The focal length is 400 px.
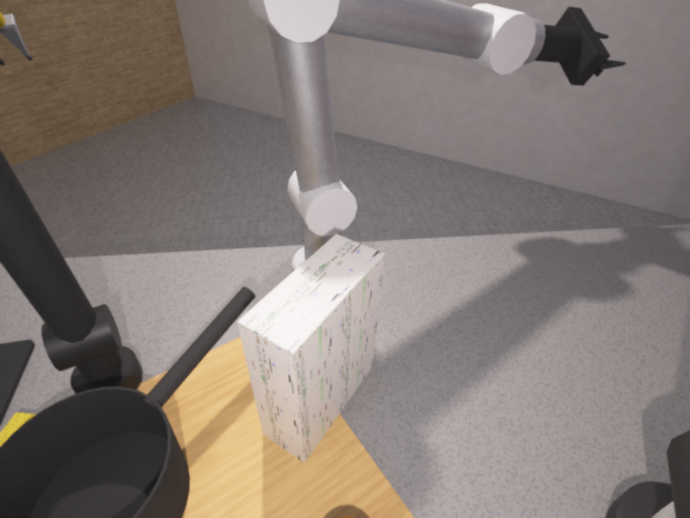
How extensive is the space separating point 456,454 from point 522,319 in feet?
0.890

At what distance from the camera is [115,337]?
0.494m

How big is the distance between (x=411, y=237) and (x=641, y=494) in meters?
1.950

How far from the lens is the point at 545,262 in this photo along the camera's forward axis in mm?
781

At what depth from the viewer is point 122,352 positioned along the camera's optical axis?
1.823ft

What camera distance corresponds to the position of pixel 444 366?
1.945ft

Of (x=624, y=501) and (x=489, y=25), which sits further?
(x=489, y=25)

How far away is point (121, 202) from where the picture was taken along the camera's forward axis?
2.571 metres

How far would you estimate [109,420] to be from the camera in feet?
1.574

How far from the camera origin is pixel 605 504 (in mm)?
456

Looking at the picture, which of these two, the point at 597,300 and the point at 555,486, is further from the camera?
the point at 597,300

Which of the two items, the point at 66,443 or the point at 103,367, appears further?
the point at 103,367

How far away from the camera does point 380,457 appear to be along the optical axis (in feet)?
1.608

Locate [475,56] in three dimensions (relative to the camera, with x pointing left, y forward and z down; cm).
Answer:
(-20.0, 61.7, -30.9)

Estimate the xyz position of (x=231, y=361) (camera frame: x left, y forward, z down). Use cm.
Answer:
(16.6, 59.0, 14.9)

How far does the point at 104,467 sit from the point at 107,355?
12.9 centimetres

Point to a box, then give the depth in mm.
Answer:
[313, 343], 373 mm

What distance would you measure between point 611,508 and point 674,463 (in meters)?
0.104
